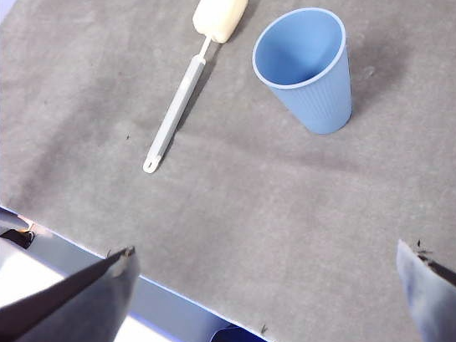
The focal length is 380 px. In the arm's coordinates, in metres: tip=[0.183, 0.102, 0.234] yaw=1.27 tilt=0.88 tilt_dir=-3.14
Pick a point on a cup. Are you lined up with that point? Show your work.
Cup: at (299, 53)
Spot straight below the gripper: (357, 325)
Gap right in the image ≈ -0.025 m
Gap up in the image ≈ 0.252 m
Image right, in the arm's axes = (cos(yaw), sin(yaw)) = (cos(1.27), sin(1.27)) = (0.296, 0.955)
Image up, in the arm's axes = (-sin(yaw), cos(yaw)) = (-0.955, 0.296)
Move = gap right × image right + gap up × image up = -0.025 × (0.296, 0.955) + 0.252 × (-0.955, 0.296) = (-0.248, 0.051) m
Target = tip + move = (0.183, 0.102) + (-0.248, 0.051) = (-0.065, 0.153) m
Distance to move = √((-0.248)² + 0.051²) = 0.253 m
Lined up (within 0.02 m)? 0.253 ≥ 0.02, so no
